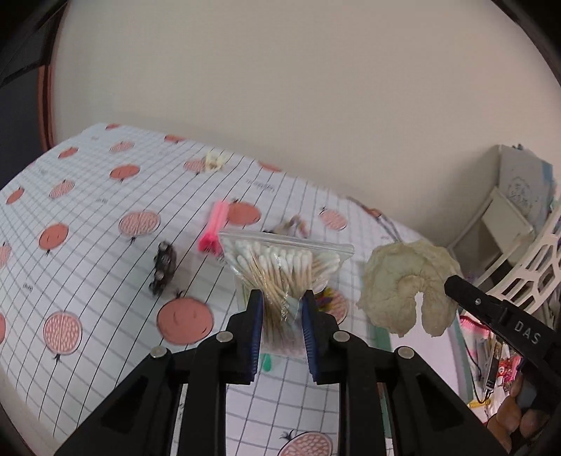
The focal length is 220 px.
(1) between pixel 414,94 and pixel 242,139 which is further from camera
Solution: Pixel 242,139.
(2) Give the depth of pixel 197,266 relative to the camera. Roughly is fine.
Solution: About 29 centimeters.
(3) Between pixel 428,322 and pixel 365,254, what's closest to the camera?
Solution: Pixel 428,322.
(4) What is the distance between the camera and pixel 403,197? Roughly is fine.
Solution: About 55 centimeters.
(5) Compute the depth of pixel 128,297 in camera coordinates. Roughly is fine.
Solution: About 22 centimeters.
